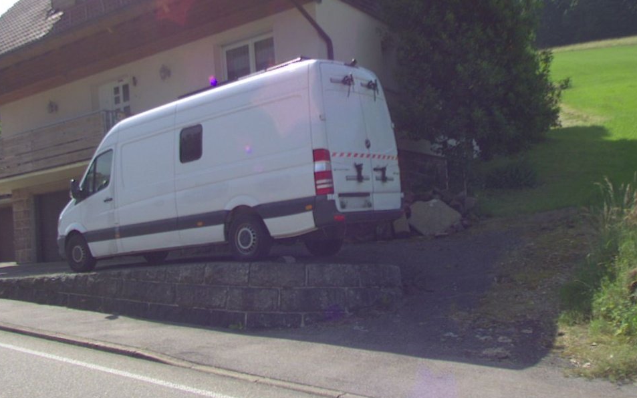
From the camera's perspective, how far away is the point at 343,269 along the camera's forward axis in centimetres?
883

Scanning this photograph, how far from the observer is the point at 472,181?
13.5 meters

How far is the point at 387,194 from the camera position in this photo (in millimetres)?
9411

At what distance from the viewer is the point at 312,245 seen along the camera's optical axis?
10.5m

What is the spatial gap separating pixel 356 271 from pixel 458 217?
3.86 meters

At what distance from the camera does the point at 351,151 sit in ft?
29.0

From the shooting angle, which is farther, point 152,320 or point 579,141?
point 579,141

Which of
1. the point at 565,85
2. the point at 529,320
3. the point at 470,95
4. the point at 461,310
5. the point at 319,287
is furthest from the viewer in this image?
the point at 565,85

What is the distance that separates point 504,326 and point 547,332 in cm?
49

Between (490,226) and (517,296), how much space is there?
3.72m

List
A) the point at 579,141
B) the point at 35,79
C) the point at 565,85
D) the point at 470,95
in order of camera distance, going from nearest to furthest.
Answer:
the point at 470,95 < the point at 565,85 < the point at 35,79 < the point at 579,141

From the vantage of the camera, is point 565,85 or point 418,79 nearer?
point 418,79

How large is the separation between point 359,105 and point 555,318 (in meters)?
3.68

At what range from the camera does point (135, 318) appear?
33.0ft

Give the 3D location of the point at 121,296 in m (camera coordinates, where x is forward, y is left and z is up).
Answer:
(10.34, 3.10, -1.50)

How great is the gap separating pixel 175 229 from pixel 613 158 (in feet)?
41.5

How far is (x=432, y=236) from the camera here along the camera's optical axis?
39.5ft

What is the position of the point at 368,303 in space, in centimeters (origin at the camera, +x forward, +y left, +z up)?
(884, -66, -134)

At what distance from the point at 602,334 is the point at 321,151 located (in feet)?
12.4

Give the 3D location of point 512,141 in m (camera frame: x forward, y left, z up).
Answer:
(15.64, -4.44, 1.29)

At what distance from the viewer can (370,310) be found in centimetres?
871

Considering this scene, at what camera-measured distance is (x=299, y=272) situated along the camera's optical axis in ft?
28.6

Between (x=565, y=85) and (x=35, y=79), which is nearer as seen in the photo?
(x=565, y=85)
